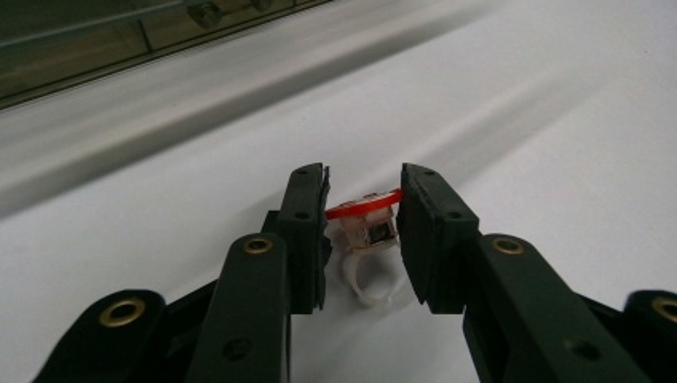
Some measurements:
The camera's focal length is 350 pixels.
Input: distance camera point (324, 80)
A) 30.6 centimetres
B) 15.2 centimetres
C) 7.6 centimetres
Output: B)
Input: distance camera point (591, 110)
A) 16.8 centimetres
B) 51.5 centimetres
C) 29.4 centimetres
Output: A)
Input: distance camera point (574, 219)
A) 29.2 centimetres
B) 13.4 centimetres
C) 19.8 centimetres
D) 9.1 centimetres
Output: B)
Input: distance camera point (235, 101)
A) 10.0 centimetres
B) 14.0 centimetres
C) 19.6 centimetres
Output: B)
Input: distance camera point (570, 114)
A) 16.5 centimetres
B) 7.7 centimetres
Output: A)
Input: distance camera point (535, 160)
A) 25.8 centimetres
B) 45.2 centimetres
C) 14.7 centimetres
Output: C)
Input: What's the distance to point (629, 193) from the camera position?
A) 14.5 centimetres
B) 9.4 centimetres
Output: A)
